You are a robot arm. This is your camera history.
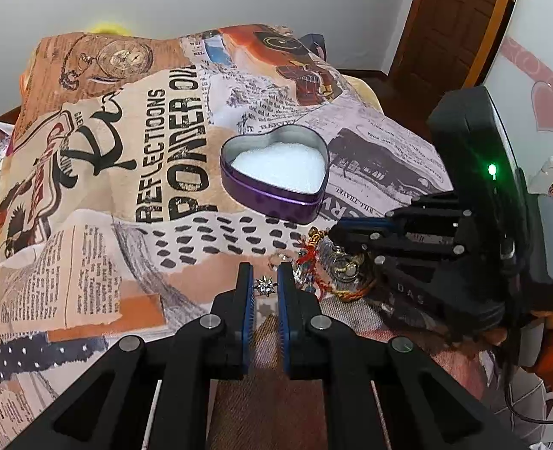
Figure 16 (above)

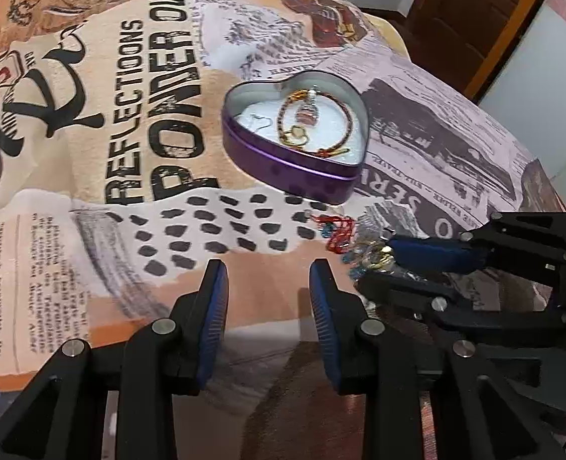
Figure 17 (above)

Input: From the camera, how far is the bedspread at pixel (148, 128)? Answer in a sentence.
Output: The range from the camera to the bedspread at pixel (148, 128) is 179 mm.
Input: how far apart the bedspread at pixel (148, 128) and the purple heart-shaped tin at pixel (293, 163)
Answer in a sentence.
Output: distance from the bedspread at pixel (148, 128) to the purple heart-shaped tin at pixel (293, 163) is roughly 97 mm
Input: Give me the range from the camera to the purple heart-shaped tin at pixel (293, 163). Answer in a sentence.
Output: From where the picture was taken, the purple heart-shaped tin at pixel (293, 163) is about 174 mm away.
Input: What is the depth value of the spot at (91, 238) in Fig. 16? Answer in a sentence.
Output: The z-distance from the camera to the spot at (91, 238) in Fig. 16 is 149 mm.
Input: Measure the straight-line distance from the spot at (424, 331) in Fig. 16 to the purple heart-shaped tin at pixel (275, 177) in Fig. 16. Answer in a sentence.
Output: The distance of the spot at (424, 331) in Fig. 16 from the purple heart-shaped tin at pixel (275, 177) in Fig. 16 is about 175 mm.
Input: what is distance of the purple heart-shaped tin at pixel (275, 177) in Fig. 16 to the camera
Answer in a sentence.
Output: In camera coordinates, the purple heart-shaped tin at pixel (275, 177) in Fig. 16 has a depth of 225 mm.
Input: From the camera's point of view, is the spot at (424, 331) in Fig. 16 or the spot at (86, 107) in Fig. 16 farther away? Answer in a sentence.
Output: Of the spot at (86, 107) in Fig. 16 and the spot at (424, 331) in Fig. 16, the more distant from the viewpoint is the spot at (86, 107) in Fig. 16.
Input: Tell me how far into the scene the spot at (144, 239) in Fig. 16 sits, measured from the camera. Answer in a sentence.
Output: The depth at the spot at (144, 239) in Fig. 16 is 176 mm.
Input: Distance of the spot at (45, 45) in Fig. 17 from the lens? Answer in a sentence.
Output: From the look of it, the spot at (45, 45) in Fig. 17 is 251 mm from the camera.
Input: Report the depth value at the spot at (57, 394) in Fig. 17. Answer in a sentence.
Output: From where the picture was taken, the spot at (57, 394) in Fig. 17 is about 55 mm away.
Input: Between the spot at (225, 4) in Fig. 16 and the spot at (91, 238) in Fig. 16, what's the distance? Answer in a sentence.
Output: Measured in 3D, the distance from the spot at (225, 4) in Fig. 16 to the spot at (91, 238) in Fig. 16 is 1441 mm.
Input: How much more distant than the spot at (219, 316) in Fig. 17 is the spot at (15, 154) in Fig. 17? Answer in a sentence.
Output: Measured from the camera, the spot at (15, 154) in Fig. 17 sits behind the spot at (219, 316) in Fig. 17 by 37 mm.
